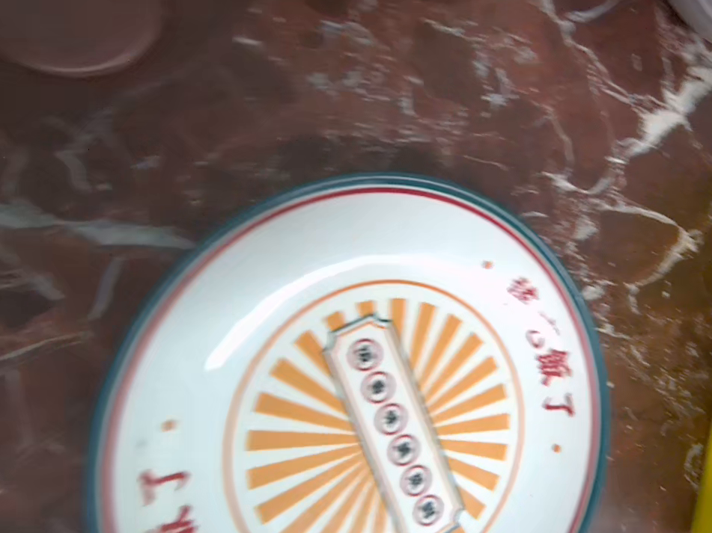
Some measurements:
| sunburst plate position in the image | [352, 438] |
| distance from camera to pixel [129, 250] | 21.0 cm |
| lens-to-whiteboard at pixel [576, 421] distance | not in frame |
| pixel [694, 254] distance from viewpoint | 25.6 cm |
